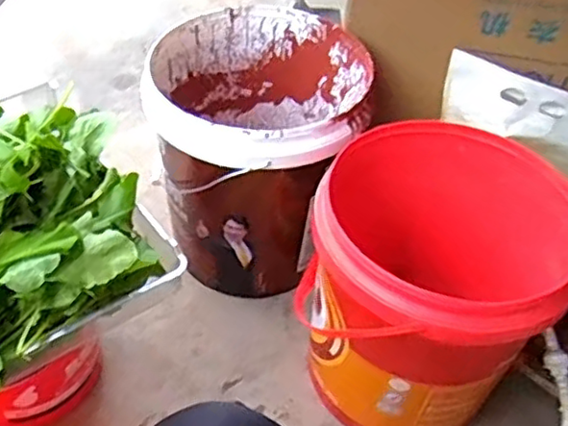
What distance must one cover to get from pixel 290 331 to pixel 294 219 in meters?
0.192

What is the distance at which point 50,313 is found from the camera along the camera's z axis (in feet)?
2.133

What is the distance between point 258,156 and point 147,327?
0.381 metres

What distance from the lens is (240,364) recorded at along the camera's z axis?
3.417 ft

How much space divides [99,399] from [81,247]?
41.0 cm

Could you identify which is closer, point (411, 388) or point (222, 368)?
point (411, 388)

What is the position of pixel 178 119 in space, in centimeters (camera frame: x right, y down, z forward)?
(-14.3, -12.6, 85.2)

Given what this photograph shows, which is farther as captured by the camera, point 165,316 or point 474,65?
point 165,316

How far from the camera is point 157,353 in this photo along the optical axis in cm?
103.2

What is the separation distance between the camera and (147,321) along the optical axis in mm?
1050

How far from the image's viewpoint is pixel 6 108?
2.855ft

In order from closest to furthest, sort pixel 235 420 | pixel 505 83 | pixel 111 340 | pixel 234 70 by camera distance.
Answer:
1. pixel 235 420
2. pixel 505 83
3. pixel 111 340
4. pixel 234 70

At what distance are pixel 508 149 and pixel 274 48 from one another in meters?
0.431

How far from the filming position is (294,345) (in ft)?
3.575

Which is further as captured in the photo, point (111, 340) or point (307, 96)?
point (307, 96)

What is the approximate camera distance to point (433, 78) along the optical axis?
1104 mm

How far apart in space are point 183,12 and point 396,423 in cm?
129.4

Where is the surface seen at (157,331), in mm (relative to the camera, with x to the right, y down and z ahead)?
(-211, 196, 1050)

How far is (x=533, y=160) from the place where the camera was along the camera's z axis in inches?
33.79

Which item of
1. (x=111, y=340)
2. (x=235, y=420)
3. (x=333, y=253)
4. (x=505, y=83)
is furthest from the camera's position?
(x=111, y=340)

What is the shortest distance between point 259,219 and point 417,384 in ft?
1.270

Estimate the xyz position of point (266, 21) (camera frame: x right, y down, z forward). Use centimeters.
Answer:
(-3.0, -31.8, 106.7)

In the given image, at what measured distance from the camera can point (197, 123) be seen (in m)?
0.840
